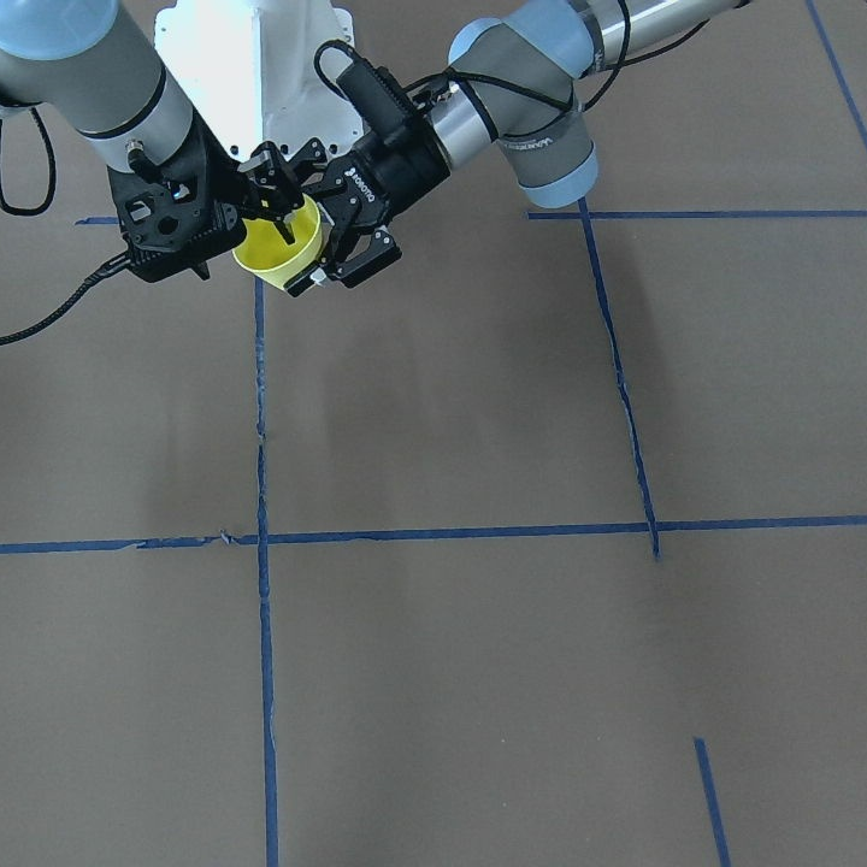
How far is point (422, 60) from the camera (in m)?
1.119
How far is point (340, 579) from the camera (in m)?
0.820
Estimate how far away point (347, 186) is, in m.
0.746
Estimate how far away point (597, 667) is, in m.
0.796
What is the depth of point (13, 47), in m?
0.476
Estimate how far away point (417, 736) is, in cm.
76.4
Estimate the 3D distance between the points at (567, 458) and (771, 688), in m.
0.289
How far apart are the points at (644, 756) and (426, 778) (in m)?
0.201
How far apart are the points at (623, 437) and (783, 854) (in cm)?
41.1
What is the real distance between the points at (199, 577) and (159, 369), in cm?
23.9
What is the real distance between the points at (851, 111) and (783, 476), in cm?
57.7
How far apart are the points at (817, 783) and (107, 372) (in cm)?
80.1
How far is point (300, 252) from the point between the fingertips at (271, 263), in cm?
4.3
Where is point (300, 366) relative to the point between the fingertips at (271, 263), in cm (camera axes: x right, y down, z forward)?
2.3, 8.4, 14.5
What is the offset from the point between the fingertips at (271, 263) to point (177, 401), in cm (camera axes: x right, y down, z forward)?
-10.7, 12.3, 11.6
